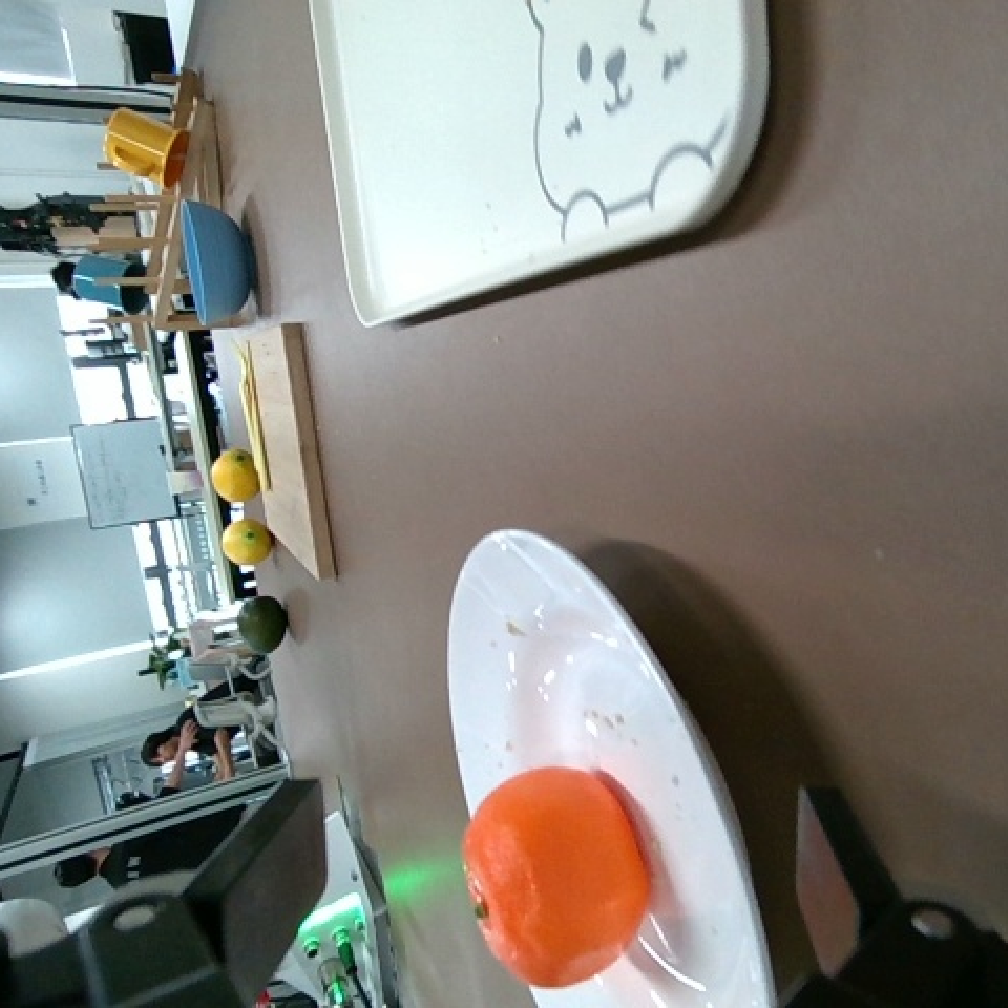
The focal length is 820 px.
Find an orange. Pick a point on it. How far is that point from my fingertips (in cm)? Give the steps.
Where the fingertips would meet: at (569, 803), depth ≈ 16.4 cm
Orange: at (559, 880), depth ≈ 28.0 cm
Ahead = object depth − fingertip depth = 28.0 − 16.4 = 11.6 cm
Right of the fingertips ≈ -1.1 cm
Down from the fingertips ≈ 6.9 cm
Distance = √(ahead² + right² + down²) = √(11.6² + (-1.1)² + 6.9²) = 13.5 cm
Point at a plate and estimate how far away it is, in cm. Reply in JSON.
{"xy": [559, 683], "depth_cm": 33.2}
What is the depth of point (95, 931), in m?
0.10
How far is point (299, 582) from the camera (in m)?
0.97
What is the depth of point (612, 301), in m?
0.27
